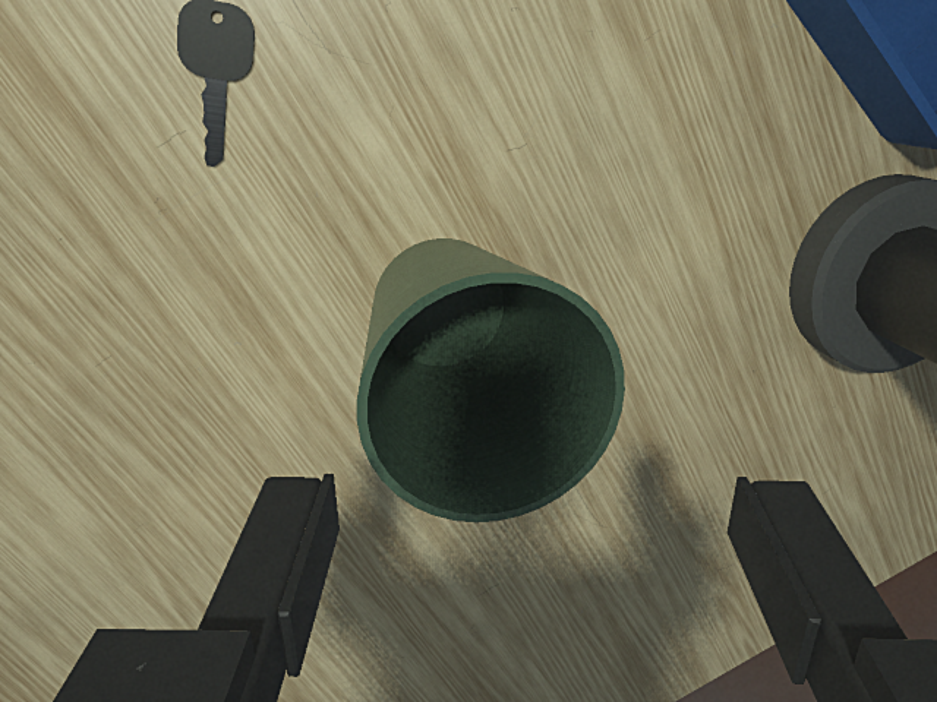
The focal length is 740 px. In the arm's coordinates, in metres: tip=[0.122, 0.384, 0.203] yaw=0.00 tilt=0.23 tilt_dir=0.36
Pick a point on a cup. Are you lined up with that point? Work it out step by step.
Cup: pixel (483, 383)
Where the gripper would land: (419, 275)
Offset right in the image ≈ 0.022 m
Offset up in the image ≈ -0.041 m
Image right, in the arm's axes = (cos(yaw), sin(yaw)) = (cos(0.00), sin(0.00)) = (1.000, 0.000)
Image up, in the arm's axes = (-sin(yaw), cos(yaw)) = (0.000, 1.000)
Move = offset right × image right + offset up × image up = 0.022 × (1.000, 0.000) + (-0.041) × (0.000, 1.000) = (0.022, -0.041) m
Goal = tip + move = (0.122, 0.384) + (0.022, -0.041) = (0.144, 0.343) m
Distance to move = √(0.022² + (-0.041)²) = 0.047 m
Lined up (within 0.02 m)? 0.047 ≥ 0.02, so no
